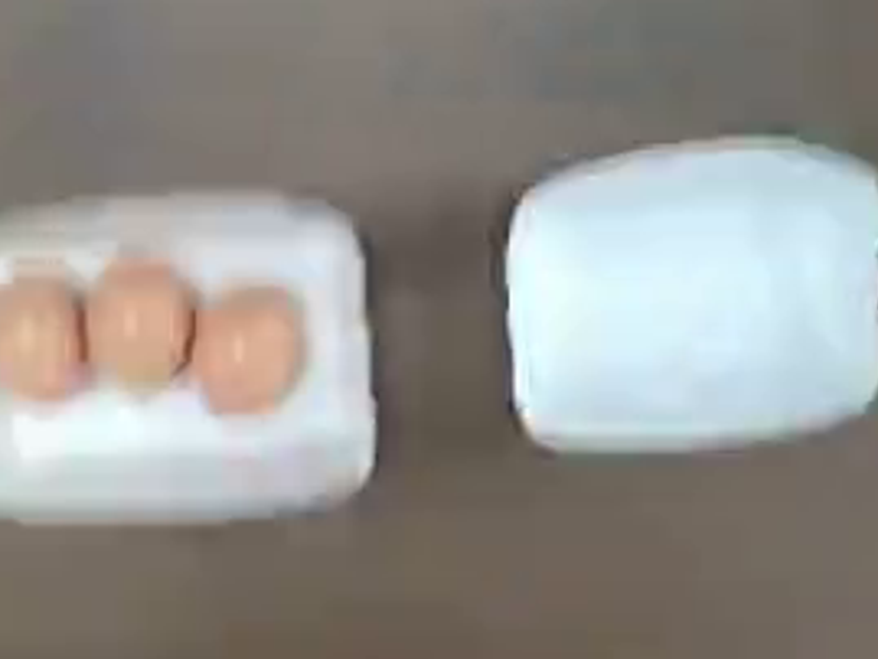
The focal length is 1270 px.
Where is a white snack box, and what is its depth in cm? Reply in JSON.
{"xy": [99, 458], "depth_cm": 53.1}
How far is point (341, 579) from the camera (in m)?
0.566
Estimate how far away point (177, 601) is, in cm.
57.1
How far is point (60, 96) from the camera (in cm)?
50.0
